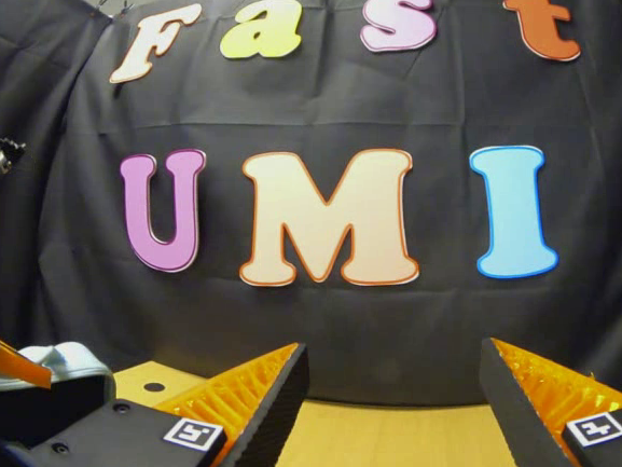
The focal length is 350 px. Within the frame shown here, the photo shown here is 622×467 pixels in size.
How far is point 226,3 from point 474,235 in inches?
41.28

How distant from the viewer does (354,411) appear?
685 millimetres

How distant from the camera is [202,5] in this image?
86.7cm

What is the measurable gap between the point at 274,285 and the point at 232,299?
0.11 meters

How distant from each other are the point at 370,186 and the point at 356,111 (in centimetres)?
20.0

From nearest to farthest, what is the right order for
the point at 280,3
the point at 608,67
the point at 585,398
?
the point at 585,398
the point at 608,67
the point at 280,3

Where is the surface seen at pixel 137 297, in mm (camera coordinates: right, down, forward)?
(-462, 195, 816)

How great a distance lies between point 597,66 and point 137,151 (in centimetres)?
125.8

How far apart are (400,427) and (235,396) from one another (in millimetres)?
658

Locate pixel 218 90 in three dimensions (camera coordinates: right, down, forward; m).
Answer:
(-0.257, -0.399, 0.799)

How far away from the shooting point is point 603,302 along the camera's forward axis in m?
0.58

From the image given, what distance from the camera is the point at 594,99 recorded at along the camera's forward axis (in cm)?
57.4

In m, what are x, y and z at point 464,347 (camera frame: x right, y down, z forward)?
(0.309, 0.288, 0.653)

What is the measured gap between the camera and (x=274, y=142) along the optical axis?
2.458 ft

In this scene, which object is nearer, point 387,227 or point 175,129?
point 387,227

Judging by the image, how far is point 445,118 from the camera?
68.8cm

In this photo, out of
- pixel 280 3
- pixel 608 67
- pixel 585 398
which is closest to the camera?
pixel 585 398

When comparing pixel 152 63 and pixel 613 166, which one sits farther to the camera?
pixel 152 63

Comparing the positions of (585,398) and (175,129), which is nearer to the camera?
(585,398)

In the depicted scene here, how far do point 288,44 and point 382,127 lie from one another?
0.37 meters

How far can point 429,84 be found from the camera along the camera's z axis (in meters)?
0.70

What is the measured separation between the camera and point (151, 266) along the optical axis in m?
0.80

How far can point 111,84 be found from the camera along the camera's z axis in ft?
2.88
